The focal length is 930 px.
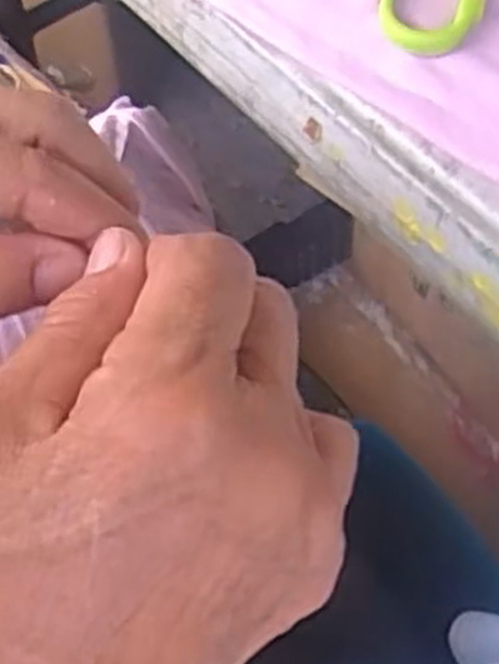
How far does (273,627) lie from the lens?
0.635 ft

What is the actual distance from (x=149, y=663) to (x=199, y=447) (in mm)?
42

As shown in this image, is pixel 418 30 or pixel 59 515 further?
pixel 418 30

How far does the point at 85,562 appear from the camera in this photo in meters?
0.164

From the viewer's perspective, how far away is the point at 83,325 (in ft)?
0.636

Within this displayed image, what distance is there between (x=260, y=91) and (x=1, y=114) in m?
0.122

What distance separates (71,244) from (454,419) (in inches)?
24.36

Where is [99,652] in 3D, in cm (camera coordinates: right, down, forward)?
(-2.6, 5.6, 16.7)

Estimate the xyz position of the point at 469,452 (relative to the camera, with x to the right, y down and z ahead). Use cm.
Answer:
(18.0, 9.7, 78.9)

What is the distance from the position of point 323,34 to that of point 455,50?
42 millimetres

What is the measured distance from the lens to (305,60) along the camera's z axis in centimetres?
29.3

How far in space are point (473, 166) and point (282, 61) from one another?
7.6cm

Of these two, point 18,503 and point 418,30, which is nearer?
point 18,503

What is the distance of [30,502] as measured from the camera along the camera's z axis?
16.7cm

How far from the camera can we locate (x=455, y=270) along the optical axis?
28.5cm

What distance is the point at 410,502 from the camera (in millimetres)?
593

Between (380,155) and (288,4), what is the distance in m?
0.063

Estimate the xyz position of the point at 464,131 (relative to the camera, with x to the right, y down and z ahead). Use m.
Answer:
(0.062, -0.058, 0.271)

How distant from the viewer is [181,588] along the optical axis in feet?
0.559

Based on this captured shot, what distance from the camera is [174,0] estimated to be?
334 millimetres
